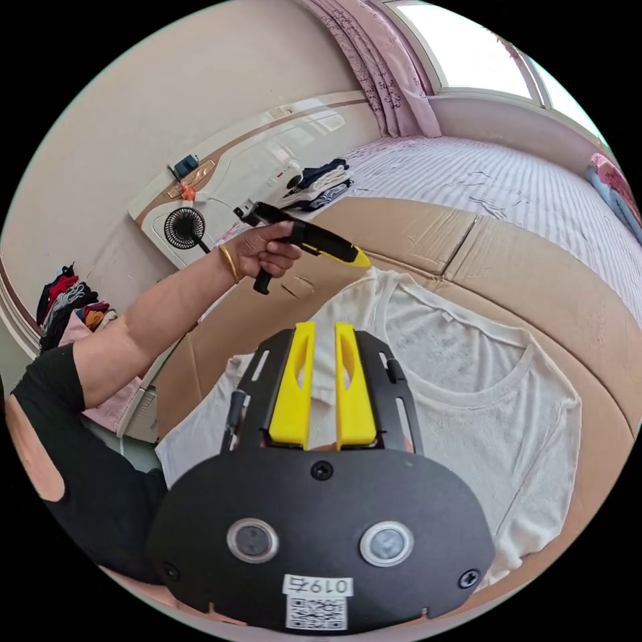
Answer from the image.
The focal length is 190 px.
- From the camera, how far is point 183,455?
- 35 cm
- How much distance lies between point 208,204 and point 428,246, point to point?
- 128 cm
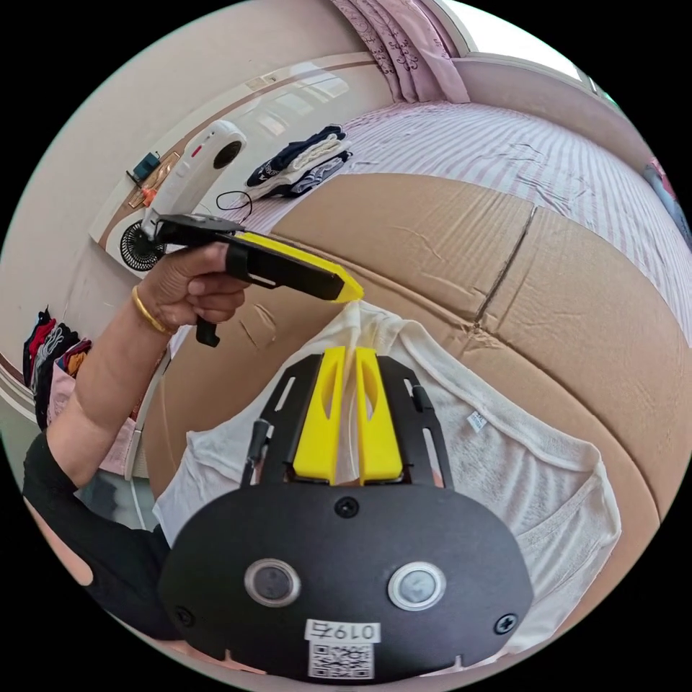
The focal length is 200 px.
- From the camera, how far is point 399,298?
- 26 cm
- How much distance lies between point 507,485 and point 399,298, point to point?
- 25 cm
